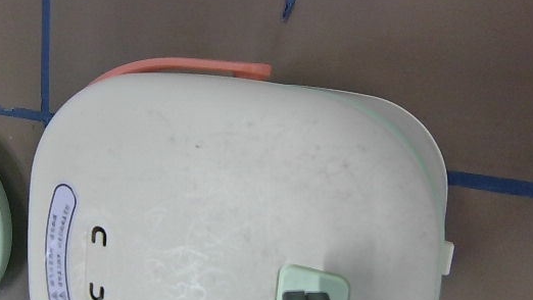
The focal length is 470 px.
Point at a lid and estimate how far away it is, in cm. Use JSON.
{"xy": [207, 212], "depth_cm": 17.9}
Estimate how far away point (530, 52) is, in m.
0.293
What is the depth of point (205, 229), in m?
0.180
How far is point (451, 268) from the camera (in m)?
0.326
